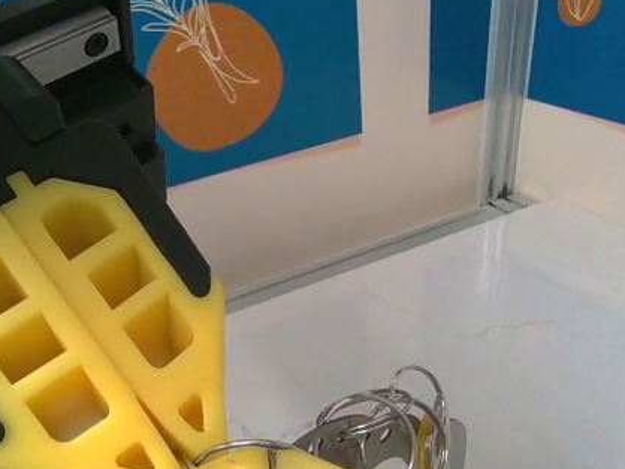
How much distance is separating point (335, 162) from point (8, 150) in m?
0.701

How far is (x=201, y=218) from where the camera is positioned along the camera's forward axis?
2.386ft

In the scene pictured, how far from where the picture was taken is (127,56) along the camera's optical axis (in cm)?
14.2

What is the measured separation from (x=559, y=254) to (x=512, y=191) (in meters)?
0.222

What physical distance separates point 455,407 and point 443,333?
0.106 metres

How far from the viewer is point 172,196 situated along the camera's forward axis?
27.43 inches

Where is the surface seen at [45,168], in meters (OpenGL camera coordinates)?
(-0.049, 0.012, -0.105)

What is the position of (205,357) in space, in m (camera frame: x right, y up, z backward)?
(-0.020, -0.023, -0.106)

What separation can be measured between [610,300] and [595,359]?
0.104 metres

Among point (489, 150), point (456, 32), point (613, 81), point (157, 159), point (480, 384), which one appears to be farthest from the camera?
point (489, 150)

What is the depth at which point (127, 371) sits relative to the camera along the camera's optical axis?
100mm

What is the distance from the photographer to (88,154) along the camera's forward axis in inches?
4.30

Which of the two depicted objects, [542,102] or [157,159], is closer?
[157,159]

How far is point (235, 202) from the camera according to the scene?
0.742 metres

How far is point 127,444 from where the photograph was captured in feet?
0.312

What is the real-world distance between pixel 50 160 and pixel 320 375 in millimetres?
496

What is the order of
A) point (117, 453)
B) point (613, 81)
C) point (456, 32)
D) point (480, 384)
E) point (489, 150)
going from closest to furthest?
point (117, 453)
point (480, 384)
point (613, 81)
point (456, 32)
point (489, 150)

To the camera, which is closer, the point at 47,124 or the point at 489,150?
the point at 47,124

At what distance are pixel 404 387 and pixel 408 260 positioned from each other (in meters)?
0.228

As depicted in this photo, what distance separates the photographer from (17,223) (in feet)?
0.327

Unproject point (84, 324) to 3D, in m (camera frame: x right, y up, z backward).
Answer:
(-0.040, -0.016, -0.099)

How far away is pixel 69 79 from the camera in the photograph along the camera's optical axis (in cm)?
13.3
